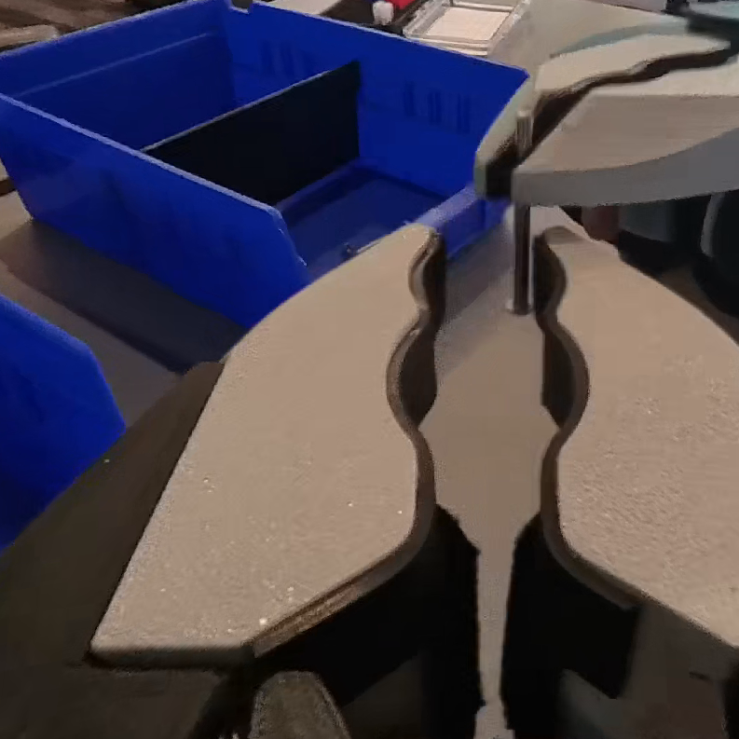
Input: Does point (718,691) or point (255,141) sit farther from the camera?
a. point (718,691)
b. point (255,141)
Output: b.
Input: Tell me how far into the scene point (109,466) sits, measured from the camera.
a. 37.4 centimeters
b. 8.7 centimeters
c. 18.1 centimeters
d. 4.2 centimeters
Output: b.
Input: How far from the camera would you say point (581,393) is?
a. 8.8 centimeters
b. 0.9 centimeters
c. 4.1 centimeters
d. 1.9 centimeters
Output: a.
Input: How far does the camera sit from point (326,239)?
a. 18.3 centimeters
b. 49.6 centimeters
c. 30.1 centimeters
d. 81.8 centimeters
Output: b.
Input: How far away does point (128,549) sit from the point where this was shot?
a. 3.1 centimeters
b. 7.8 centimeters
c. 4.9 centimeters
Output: b.
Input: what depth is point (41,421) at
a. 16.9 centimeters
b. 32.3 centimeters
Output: b.
